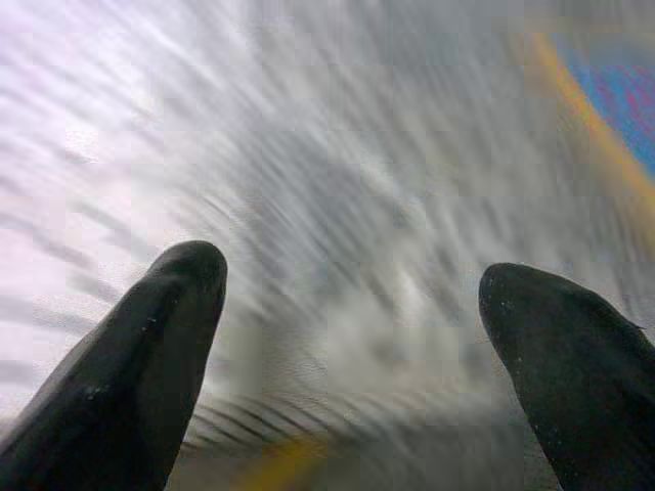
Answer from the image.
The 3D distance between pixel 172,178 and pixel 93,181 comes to 2.7 centimeters.
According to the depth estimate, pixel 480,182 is 17.1 centimeters from the camera.
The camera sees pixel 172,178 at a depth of 15.2 centimeters.
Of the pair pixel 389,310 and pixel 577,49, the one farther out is pixel 577,49.
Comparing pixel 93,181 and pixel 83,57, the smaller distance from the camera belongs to pixel 93,181.
